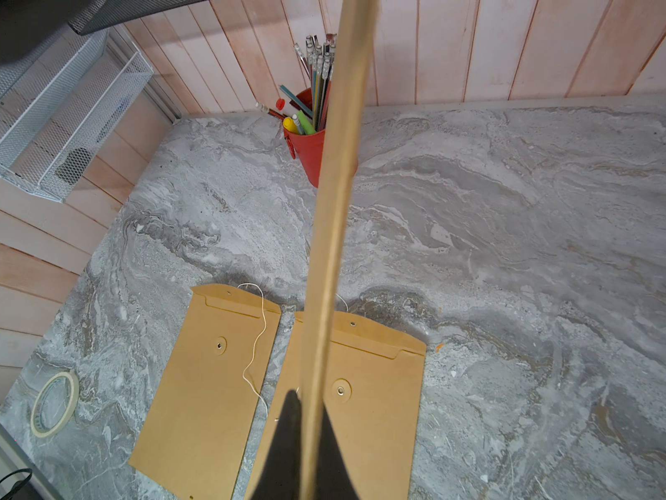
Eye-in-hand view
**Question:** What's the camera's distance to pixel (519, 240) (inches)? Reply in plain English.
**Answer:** That's 14.7 in.

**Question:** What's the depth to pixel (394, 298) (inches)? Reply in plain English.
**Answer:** It's roughly 14.9 in from the lens.

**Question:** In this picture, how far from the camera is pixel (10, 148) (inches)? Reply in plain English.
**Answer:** The depth is 16.4 in.

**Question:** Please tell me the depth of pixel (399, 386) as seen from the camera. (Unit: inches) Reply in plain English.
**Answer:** That's 13.1 in.

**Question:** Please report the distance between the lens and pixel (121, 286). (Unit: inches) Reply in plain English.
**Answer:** The depth is 20.4 in.

